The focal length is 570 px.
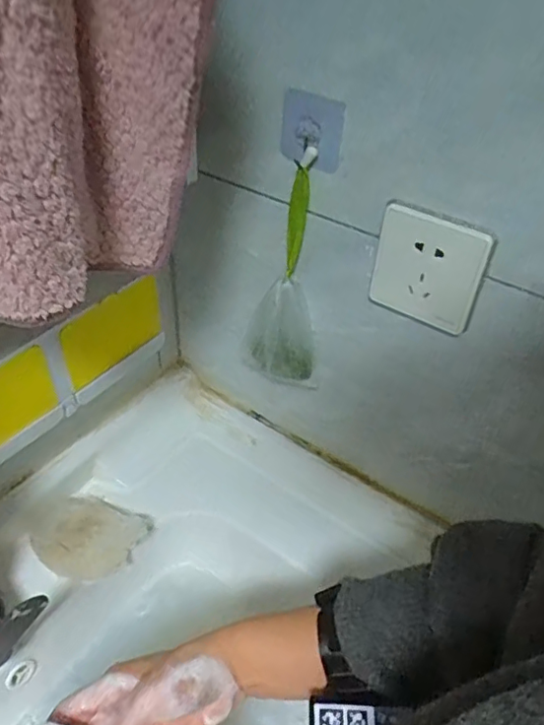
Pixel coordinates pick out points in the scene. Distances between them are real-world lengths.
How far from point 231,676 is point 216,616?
23.9 centimetres

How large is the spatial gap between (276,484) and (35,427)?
0.281 meters

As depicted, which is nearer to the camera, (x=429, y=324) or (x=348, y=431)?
(x=429, y=324)

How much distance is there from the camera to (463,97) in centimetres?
34.0

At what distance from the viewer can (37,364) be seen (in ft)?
1.624

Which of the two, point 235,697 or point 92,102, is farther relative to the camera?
point 235,697

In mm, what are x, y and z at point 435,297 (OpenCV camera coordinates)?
(134, -53, 467)

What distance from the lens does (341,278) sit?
0.520 metres

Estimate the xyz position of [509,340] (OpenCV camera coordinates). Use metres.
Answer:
(0.189, -0.018, 0.452)

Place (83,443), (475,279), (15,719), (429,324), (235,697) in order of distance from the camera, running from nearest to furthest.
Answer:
(235,697)
(475,279)
(429,324)
(15,719)
(83,443)

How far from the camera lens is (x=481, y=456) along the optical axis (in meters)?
0.543

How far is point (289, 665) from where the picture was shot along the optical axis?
1.306ft

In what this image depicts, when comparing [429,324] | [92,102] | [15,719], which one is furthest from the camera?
[15,719]

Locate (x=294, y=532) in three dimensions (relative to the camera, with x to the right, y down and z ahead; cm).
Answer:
(2.5, 19.2, 64.1)

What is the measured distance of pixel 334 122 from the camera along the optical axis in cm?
43.6

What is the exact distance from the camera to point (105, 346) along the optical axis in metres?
0.532

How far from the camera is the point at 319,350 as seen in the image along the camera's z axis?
58.4 centimetres

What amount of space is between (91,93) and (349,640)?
1.218ft

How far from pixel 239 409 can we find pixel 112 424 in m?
0.162

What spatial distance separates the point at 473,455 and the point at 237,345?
289mm

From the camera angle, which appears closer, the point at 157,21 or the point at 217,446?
the point at 157,21

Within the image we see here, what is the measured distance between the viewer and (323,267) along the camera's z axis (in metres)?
0.524

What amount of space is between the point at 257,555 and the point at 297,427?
0.154 m
